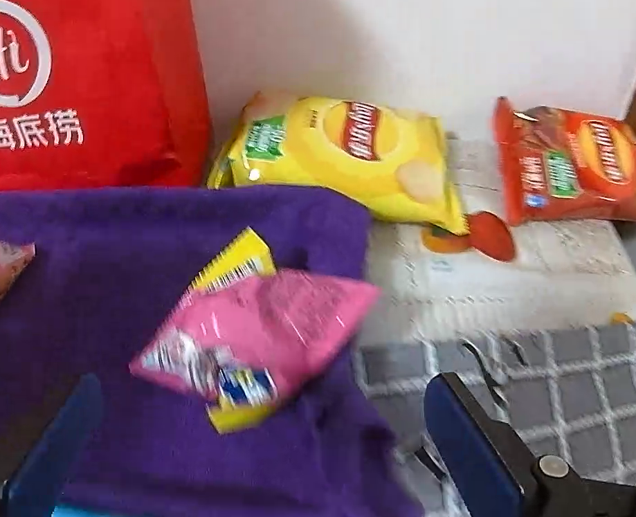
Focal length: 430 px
Prompt: Please identify which of the purple cloth located at (115, 340) and the larger pink packet located at (261, 333) is nearest the camera. Reply in plain English.
Response: That would be the larger pink packet.

Prompt: The yellow chip bag located at (365, 160) from the purple cloth located at (115, 340), distance? (Unit: cm) Reply in plain English.
Response: They're about 21.4 cm apart.

Prompt: Does the gap between the lens and the red paper bag located at (46, 29) exceed 46 cm? (Y/N)
Response: N

Prompt: Estimate, in the real 3D scene, the distance from the red paper bag located at (46, 29) to the larger pink packet located at (261, 333). (Unit: cm) Reply in plain English.
Response: That's roughly 21.6 cm.

Prompt: What's the distance to the spot at (343, 383) from the camera position? (Unit: cm) Reply in plain English.
Response: 19.7 cm.

Prompt: Guess how far the spot at (536, 26) is from the lens. (Unit: cm) Reply in plain English.
Response: Depth: 31.2 cm.

Prompt: Find which of the yellow chip bag located at (365, 160) and the spot at (112, 355) lies farther from the camera. Reply in plain English.
Response: The farther one is the yellow chip bag located at (365, 160).

